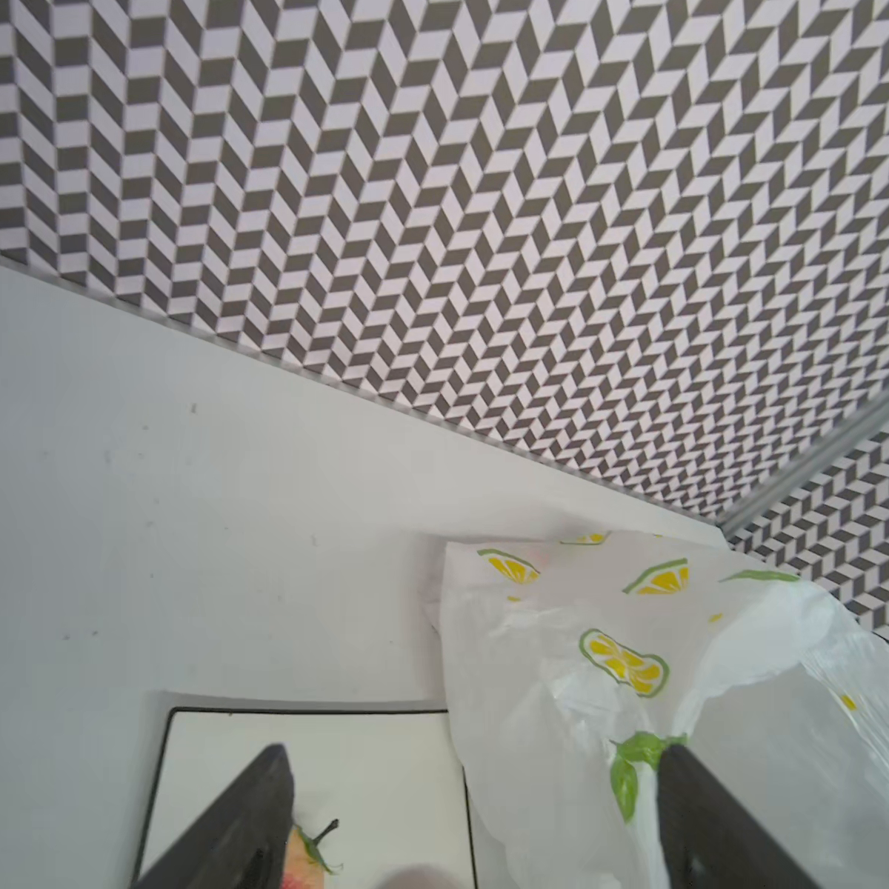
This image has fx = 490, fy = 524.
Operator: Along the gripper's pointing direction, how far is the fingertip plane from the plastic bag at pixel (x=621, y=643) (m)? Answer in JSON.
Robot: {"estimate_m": 0.206}
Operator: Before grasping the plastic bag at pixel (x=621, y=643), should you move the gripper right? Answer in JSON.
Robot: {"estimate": true}
